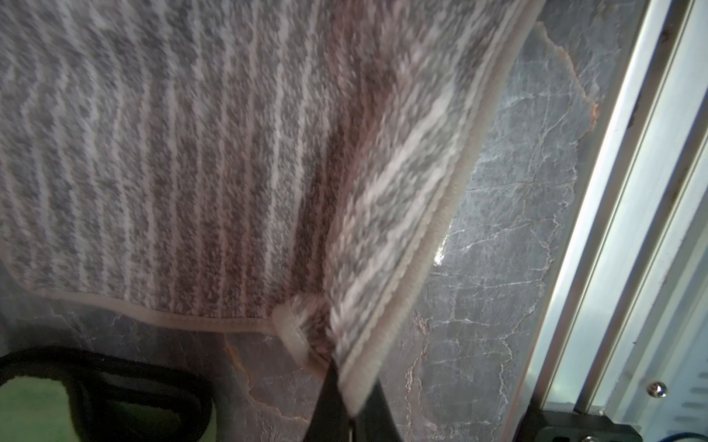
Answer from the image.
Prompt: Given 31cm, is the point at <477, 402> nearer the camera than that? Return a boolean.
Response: True

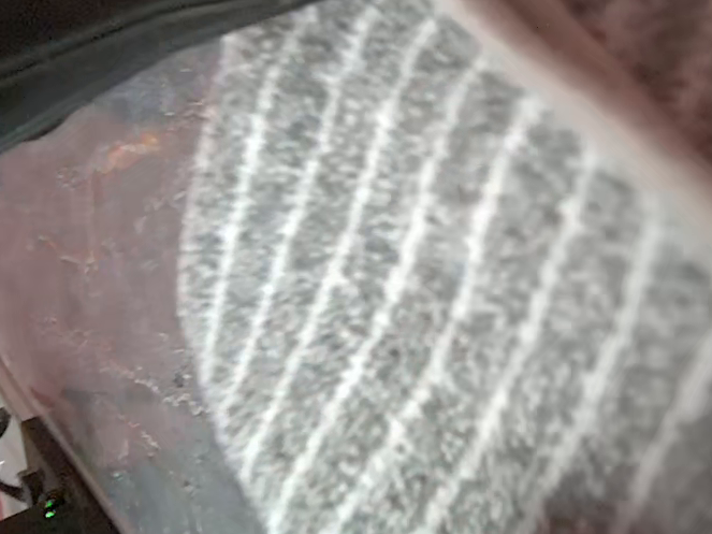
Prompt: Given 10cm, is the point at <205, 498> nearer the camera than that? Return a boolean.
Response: False

